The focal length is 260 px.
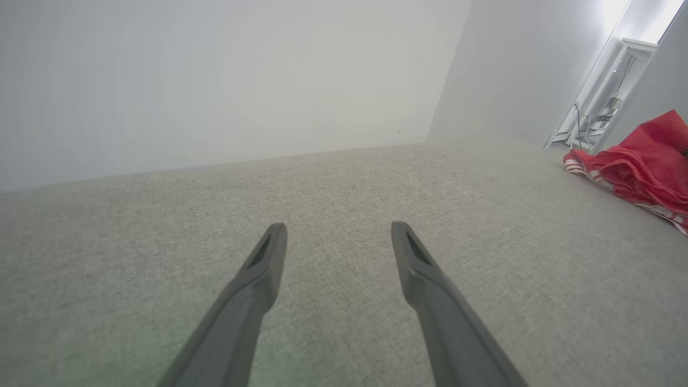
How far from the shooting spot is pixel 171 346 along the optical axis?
137 millimetres

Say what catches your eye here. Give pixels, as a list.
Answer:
- white wall (214, 80)

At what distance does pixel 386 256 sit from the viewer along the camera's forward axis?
0.689 feet
